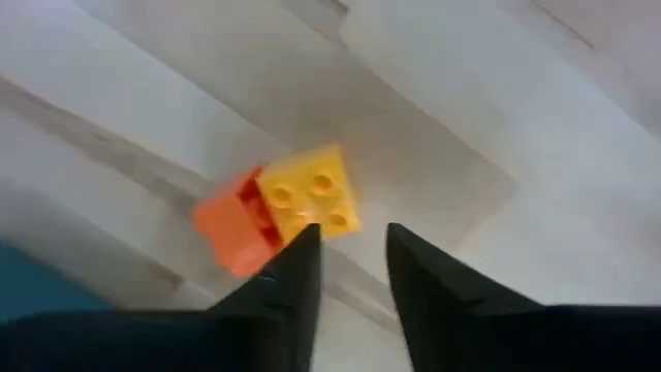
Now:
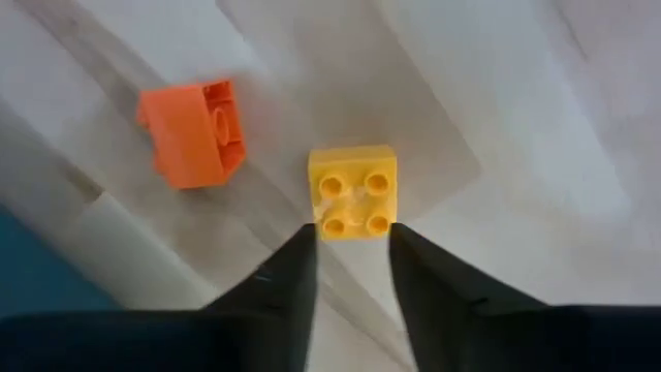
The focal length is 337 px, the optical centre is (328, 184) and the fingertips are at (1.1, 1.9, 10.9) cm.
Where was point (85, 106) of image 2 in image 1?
[154, 217]
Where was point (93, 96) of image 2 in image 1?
[158, 208]
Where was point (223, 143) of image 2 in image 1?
[265, 227]
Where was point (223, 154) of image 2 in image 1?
[267, 235]
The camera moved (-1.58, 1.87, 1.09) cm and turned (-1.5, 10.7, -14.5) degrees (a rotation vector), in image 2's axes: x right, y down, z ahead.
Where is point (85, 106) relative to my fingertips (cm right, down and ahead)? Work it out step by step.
Same point in image 1: (154, 217)
Lens distortion: small
Without the rotation = (154, 217) rotated by (1.5, -10.7, 14.5) degrees = (63, 153)
Parallax in y = 153 − 106 = 47 px
Pixels from centre = 153 − 184 = -31 px
Depth = (focal length × move down − pixels from centre × move ahead) / parallax = (337 × 1.87 − (-31) × 1.09) / 47 = (630.19 − (-33.79)) / 47 = 663.98 / 47 = 14.1 cm
Right of the camera = (x − centre x) × depth / focal length = (85 − 328) × 14.1 / 337 = -10.2 cm
Down from the camera = (y − centre y) × depth / focal length = (106 − 184) × 14.1 / 337 = -3.3 cm
From the fingertips = (right, down, depth) − fingertips = (-10.2, -3.3, 14.1) − (1.1, 1.9, 10.9) = (-11.3, -5.2, 3.2) cm
Between the fingers? no
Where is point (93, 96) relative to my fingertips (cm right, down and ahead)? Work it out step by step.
Same point in image 1: (158, 208)
Lens distortion: small
Without the rotation = (158, 208) rotated by (1.5, -10.7, 14.5) degrees = (71, 144)
Parallax in y = 144 − 96 = 48 px
Pixels from centre = 144 − 184 = -40 px
Depth = (focal length × move down − pixels from centre × move ahead) / parallax = (337 × 1.87 − (-40) × 1.09) / 48 = (630.19 − (-43.6)) / 48 = 673.79 / 48 = 14.0 cm
Right of the camera = (x − centre x) × depth / focal length = (93 − 328) × 14.0 / 337 = -9.8 cm
Down from the camera = (y − centre y) × depth / focal length = (96 − 184) × 14.0 / 337 = -3.7 cm
From the fingertips = (right, down, depth) − fingertips = (-9.8, -3.7, 14.0) − (1.1, 1.9, 10.9) = (-10.9, -5.6, 3.1) cm
Between the fingers? no
